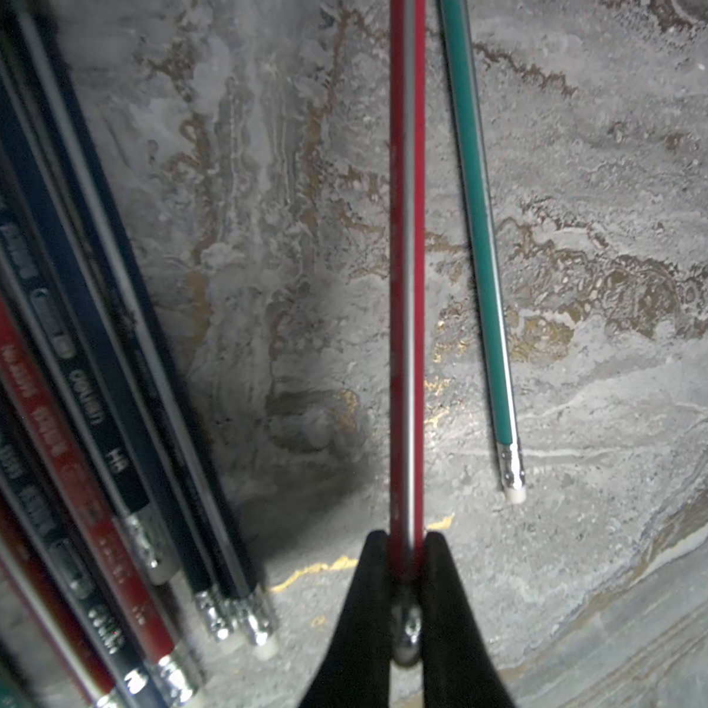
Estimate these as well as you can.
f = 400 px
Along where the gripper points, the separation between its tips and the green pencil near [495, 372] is 43 mm.
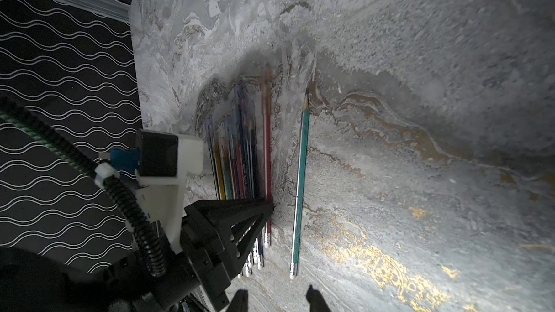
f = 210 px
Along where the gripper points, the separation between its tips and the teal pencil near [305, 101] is 151 mm.
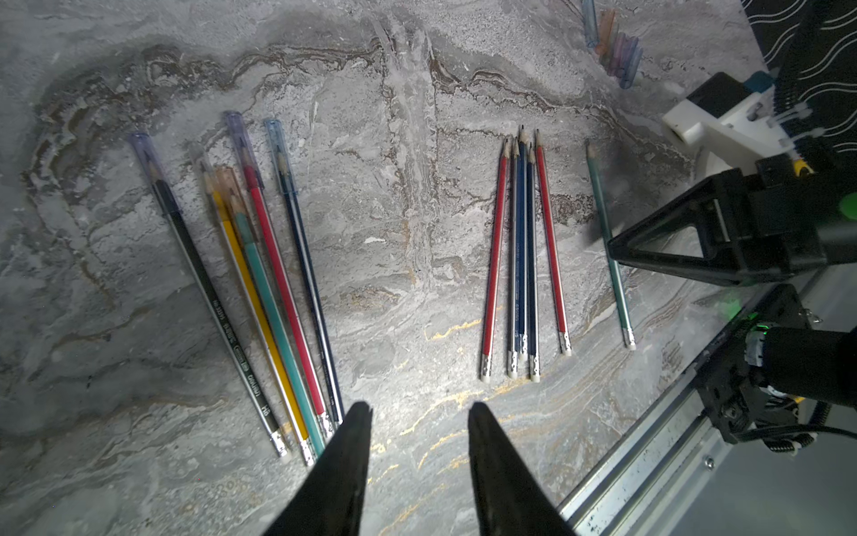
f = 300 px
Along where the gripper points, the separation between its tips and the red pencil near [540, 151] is 208 mm.
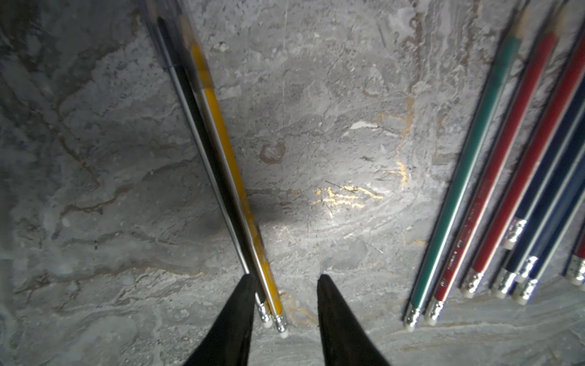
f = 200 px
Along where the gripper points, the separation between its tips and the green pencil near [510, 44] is 54 mm.
